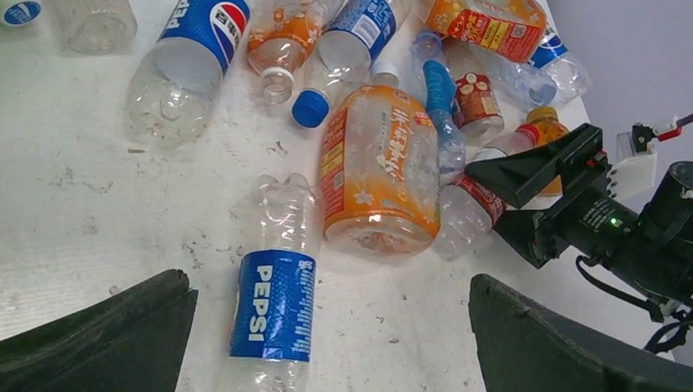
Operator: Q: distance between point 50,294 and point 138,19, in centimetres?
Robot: Roughly 23.9 cm.
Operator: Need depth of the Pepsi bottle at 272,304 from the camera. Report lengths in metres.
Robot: I'd say 0.324 m.
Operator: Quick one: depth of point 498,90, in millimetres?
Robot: 670 mm or so.
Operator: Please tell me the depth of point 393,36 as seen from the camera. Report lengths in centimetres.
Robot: 57.8 cm from the camera.
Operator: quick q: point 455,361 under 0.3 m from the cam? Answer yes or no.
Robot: No
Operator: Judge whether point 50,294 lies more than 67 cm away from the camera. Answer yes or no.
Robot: No
